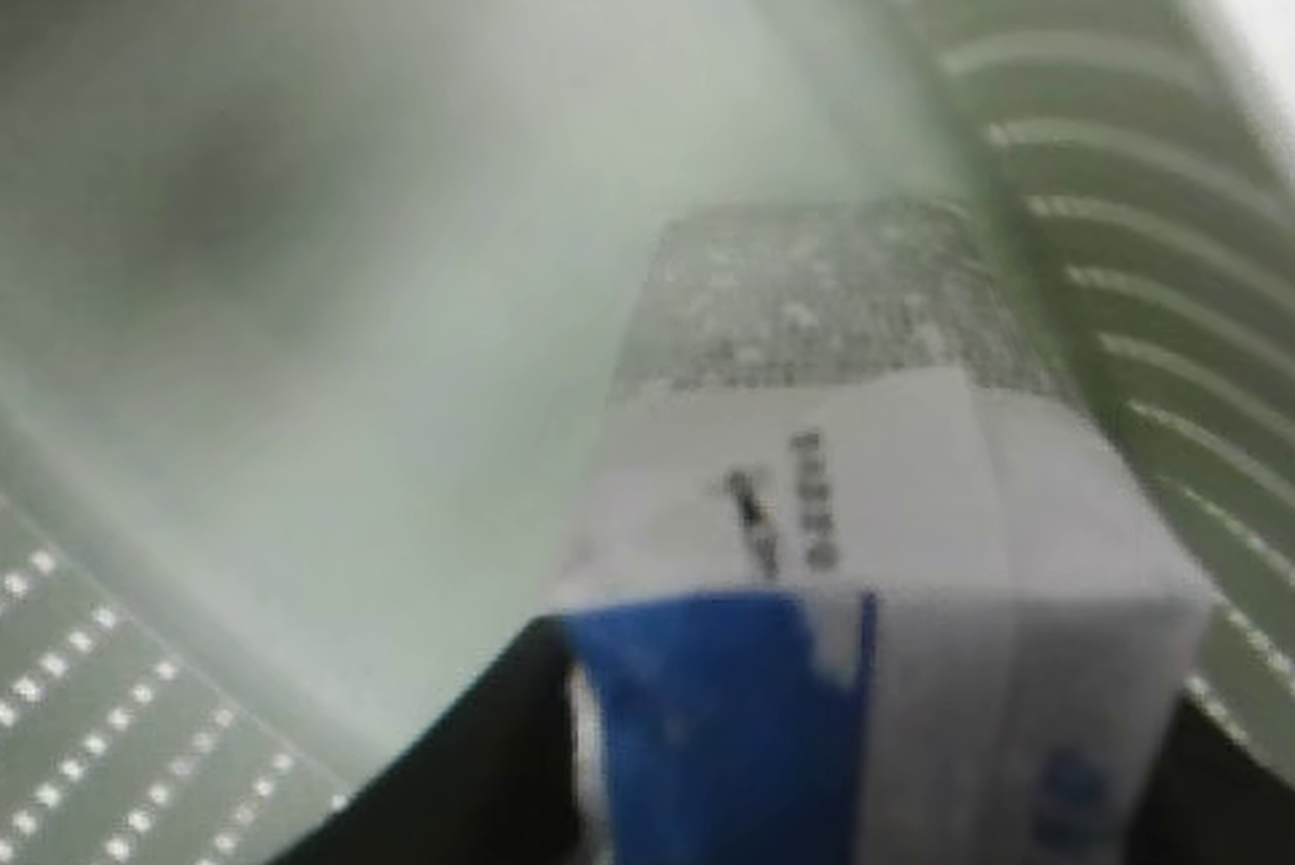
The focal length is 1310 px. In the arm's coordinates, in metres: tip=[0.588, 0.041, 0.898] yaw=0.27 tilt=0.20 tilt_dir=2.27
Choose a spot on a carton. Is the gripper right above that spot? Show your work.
Carton: at (846, 657)
Spot straight below the gripper: (811, 722)
Error right in the picture ~ 0.005 m
Error up in the picture ~ 0.021 m
Picture right, in the arm's axes = (cos(yaw), sin(yaw)) = (cos(0.27), sin(0.27)) = (0.964, 0.267)
Picture up, in the arm's axes = (-sin(yaw), cos(yaw)) = (-0.267, 0.964)
Move = error right * picture right + error up * picture up = 0.005 * (0.964, 0.267) + 0.021 * (-0.267, 0.964) = (-0.001, 0.022) m
Goal = tip + move = (0.588, 0.041) + (-0.001, 0.022) = (0.587, 0.063) m
Distance to move = sqrt((-0.001)**2 + 0.022**2) = 0.022 m
Lined up (within 0.02 m)? 0.022 >= 0.02, so no
